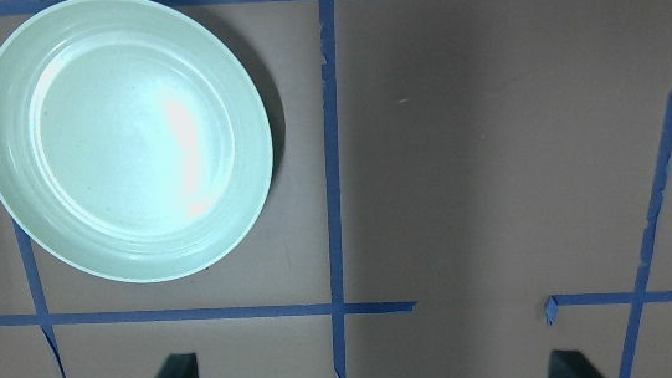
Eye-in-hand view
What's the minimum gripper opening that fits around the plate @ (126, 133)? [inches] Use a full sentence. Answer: The physical width of the plate @ (126, 133) comes out to 7.7 inches.
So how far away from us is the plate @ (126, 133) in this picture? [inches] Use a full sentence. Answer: In this image, the depth of the plate @ (126, 133) is roughly 15.9 inches.
